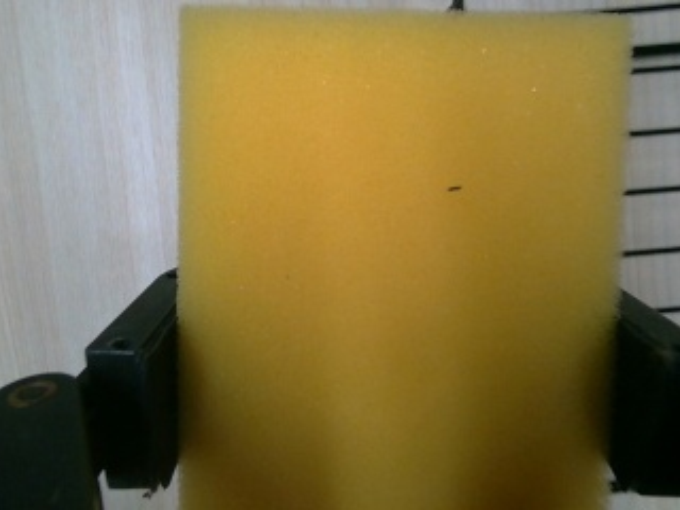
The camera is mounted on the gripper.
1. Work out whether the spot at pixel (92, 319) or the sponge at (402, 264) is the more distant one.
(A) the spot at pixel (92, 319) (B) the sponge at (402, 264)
A
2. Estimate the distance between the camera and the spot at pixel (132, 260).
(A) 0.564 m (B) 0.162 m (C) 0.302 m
B
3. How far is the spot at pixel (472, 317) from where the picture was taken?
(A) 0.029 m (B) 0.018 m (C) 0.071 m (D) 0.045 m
C
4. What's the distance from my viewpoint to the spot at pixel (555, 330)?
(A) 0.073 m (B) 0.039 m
A
